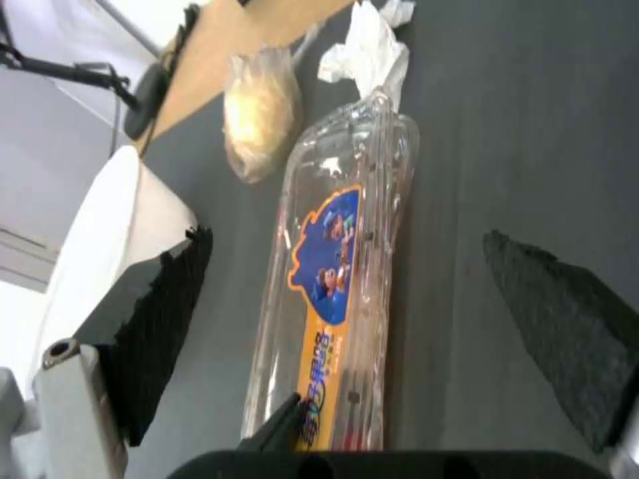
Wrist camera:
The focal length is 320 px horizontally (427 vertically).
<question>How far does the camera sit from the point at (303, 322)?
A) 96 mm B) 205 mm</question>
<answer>B) 205 mm</answer>
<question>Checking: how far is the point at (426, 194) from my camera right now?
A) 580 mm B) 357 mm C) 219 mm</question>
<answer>C) 219 mm</answer>
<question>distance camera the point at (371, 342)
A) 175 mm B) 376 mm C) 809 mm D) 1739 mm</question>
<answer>A) 175 mm</answer>
